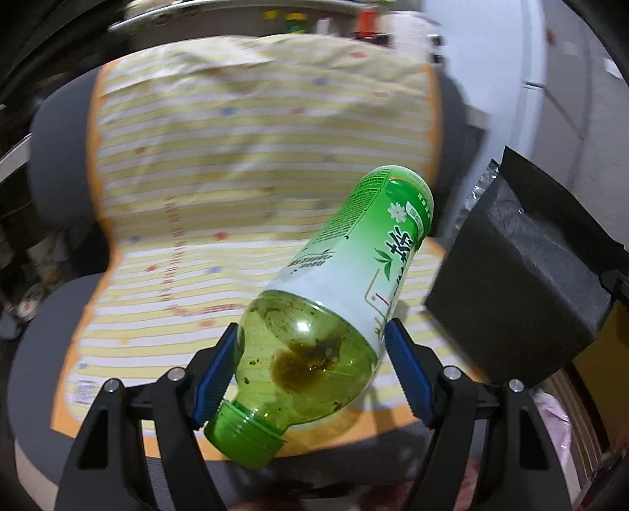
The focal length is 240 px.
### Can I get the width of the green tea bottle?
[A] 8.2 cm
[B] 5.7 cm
B

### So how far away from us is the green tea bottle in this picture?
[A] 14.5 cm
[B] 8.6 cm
B

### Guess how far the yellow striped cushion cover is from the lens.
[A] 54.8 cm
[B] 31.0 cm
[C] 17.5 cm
B

